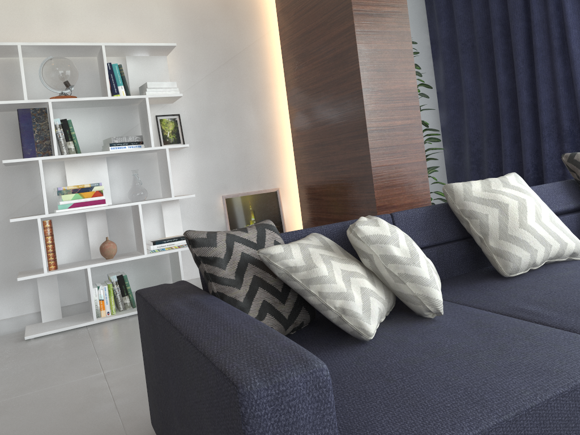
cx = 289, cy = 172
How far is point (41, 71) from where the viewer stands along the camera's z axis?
3413 millimetres

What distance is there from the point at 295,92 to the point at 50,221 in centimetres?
199

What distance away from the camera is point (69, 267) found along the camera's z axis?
3.22m

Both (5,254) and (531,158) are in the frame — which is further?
(531,158)

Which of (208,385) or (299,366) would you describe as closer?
(299,366)

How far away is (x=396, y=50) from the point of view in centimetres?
332

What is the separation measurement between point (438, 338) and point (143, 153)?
108 inches

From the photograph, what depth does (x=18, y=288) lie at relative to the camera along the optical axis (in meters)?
3.29

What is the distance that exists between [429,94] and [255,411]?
4374 mm

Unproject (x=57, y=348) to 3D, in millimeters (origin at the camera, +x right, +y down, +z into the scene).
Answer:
(-1307, 985, 2812)

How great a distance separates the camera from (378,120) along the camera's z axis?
10.6ft

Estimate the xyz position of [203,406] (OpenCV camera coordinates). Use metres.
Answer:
(-0.18, 0.48, 1.03)

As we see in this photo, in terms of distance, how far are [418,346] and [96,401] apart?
4.60 feet

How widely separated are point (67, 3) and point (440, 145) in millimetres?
3416

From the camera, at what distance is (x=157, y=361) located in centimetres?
145

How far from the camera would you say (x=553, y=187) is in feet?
8.46

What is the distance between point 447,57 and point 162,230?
2.98 meters

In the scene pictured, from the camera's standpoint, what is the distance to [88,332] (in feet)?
10.0

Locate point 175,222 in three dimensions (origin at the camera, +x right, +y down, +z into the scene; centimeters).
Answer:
(-85, 37, 374)

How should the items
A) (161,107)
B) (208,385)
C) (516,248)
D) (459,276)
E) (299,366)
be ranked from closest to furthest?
(299,366) → (208,385) → (516,248) → (459,276) → (161,107)

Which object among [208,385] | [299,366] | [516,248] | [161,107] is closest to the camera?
[299,366]

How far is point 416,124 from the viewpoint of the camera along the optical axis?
11.0 ft
